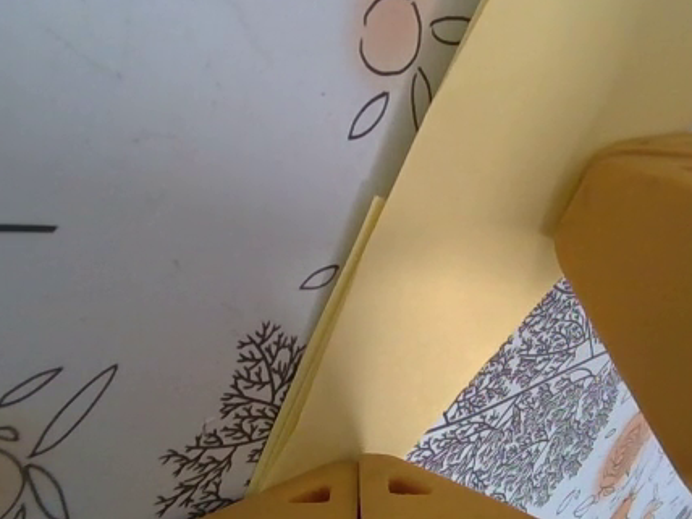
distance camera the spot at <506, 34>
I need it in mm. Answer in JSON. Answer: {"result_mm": 76}
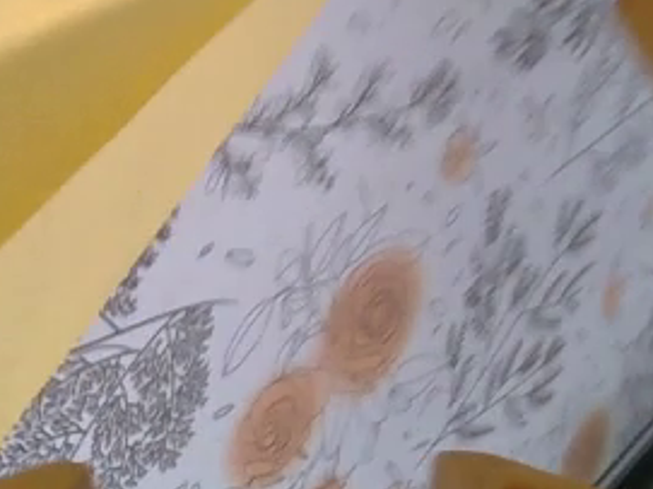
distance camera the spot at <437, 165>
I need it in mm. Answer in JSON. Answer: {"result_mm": 266}
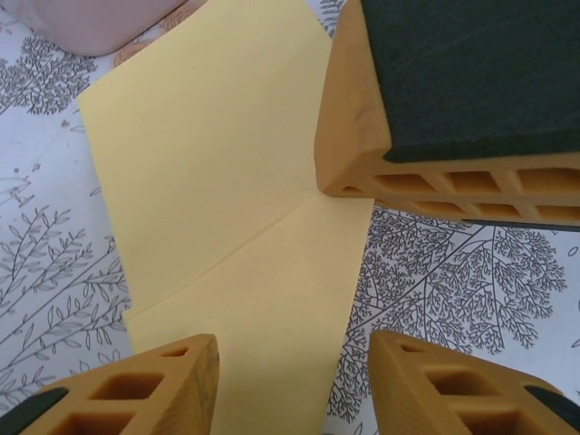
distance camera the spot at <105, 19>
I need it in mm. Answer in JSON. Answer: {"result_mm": 176}
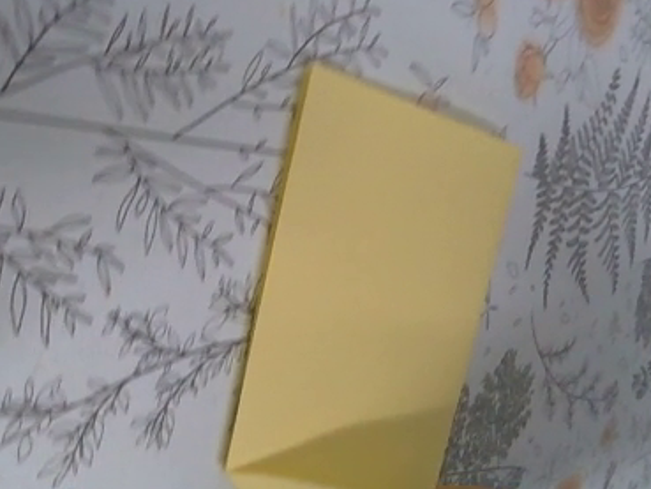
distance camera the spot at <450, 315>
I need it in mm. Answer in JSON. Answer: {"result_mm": 224}
